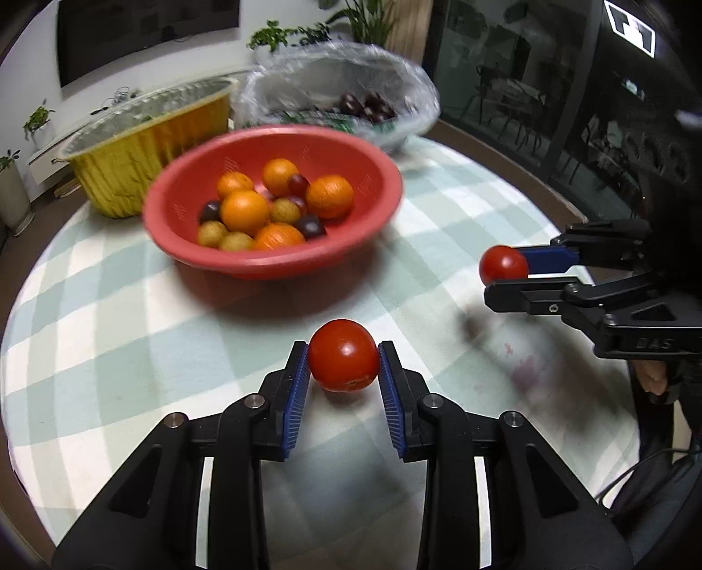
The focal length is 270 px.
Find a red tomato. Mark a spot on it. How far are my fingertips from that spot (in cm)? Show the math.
Where the fingertips would meet: at (342, 351), depth ≈ 13.1 cm
Red tomato: at (343, 361), depth ≈ 10.8 cm
Ahead = object depth − fingertip depth = 10.8 − 13.1 = -2.3 cm
Right of the fingertips ≈ 0.1 cm
Down from the fingertips ≈ -0.2 cm
Distance = √(ahead² + right² + down²) = √((-2.3)² + 0.1² + (-0.2)²) = 2.3 cm
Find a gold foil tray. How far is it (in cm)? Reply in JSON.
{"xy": [132, 145], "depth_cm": 15.9}
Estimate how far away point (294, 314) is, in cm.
17.3
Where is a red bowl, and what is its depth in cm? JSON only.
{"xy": [373, 171], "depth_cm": 20.8}
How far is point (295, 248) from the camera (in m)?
0.130
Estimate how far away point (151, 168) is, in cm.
19.0
